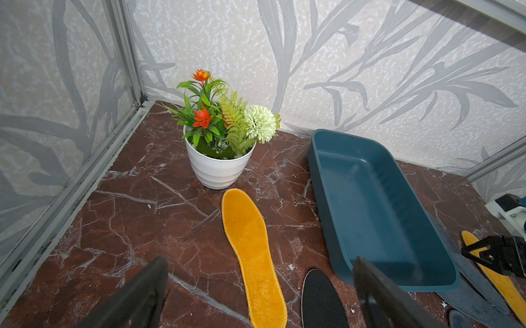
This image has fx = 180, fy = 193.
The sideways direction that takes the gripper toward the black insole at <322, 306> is right.
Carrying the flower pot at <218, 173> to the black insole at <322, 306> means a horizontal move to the right in the frame.
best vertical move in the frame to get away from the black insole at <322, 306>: up
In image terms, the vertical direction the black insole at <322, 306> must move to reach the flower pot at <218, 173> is up.
